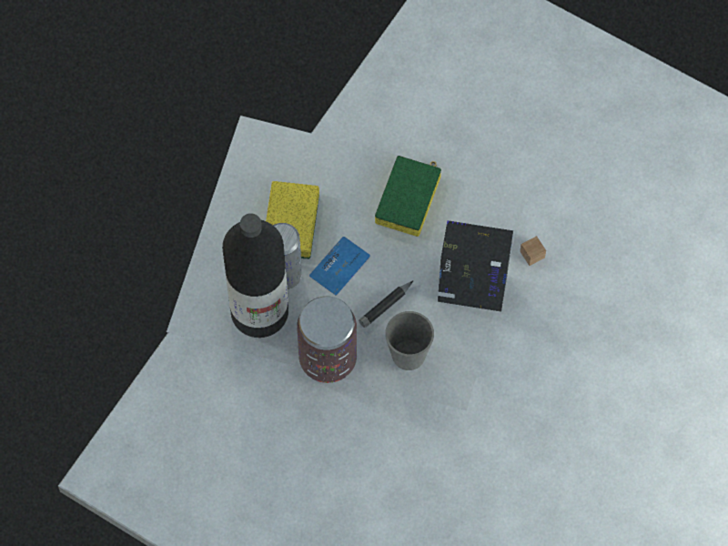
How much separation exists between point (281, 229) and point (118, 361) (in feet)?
2.791

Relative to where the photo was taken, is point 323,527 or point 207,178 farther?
point 207,178

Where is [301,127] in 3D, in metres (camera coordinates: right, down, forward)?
(-0.118, -0.274, 4.377)

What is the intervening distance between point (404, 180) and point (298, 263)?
9.01 inches

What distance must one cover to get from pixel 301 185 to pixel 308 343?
319 mm

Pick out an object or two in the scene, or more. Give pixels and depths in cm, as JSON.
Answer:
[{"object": "card", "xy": [339, 266], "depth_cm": 354.9}, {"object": "bottle", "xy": [256, 277], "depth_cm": 329.7}]

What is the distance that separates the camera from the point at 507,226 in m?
3.577

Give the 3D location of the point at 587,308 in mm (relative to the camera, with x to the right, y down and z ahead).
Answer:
(339, 53, 3521)

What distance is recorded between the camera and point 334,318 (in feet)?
11.026

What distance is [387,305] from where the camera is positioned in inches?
138.06

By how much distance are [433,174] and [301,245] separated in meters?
0.236

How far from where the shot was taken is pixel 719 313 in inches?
138.49

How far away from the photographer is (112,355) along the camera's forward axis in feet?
13.737

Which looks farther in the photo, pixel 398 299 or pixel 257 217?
pixel 398 299

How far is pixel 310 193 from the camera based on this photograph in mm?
3568

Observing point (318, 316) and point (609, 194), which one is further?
point (609, 194)

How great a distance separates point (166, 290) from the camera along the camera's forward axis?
4239mm

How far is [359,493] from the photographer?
3.399m
